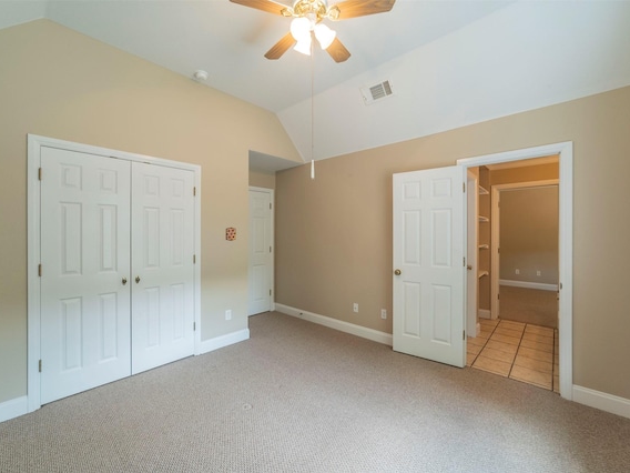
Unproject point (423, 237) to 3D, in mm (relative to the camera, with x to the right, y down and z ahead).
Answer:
(1204, 6, 3095)

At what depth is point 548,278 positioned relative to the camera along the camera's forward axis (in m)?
7.00

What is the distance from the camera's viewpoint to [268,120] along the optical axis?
3.78 meters

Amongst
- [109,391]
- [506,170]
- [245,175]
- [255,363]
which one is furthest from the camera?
[506,170]

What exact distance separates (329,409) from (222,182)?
104 inches

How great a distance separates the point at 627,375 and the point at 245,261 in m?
3.68

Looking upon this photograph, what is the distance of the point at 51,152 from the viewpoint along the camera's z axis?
2.14 meters

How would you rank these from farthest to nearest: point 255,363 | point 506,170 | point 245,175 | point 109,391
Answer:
point 506,170
point 245,175
point 255,363
point 109,391

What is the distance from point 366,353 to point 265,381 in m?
1.27

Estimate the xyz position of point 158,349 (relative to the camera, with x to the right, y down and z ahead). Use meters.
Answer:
(-1.65, 1.18, 2.78)

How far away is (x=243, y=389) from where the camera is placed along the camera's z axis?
8.01 feet

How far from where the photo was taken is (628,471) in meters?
1.68

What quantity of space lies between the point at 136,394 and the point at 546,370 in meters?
3.97

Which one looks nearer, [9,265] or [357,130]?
[9,265]

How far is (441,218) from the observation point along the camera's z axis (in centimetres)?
297

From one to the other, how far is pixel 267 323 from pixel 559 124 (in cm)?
411

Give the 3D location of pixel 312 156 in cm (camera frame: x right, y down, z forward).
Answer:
(-6, -124, 419)

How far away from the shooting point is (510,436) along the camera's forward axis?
1.94m

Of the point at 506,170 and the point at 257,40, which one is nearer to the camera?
the point at 257,40

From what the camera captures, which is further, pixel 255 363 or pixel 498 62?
pixel 255 363

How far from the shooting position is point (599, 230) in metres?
2.32

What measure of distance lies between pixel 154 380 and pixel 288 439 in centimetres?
153

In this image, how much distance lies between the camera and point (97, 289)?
7.82 feet
